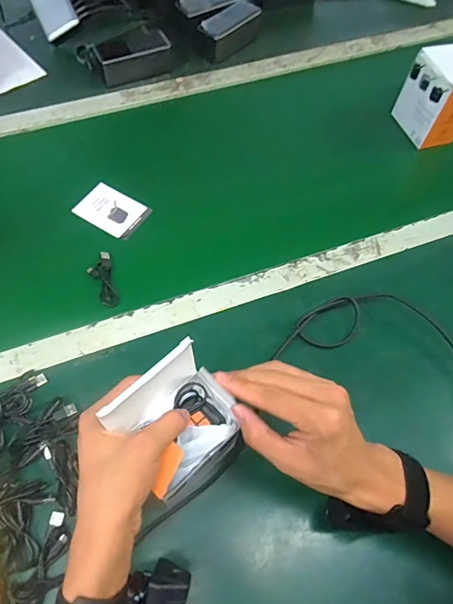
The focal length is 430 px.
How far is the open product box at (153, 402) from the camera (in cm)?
36.4
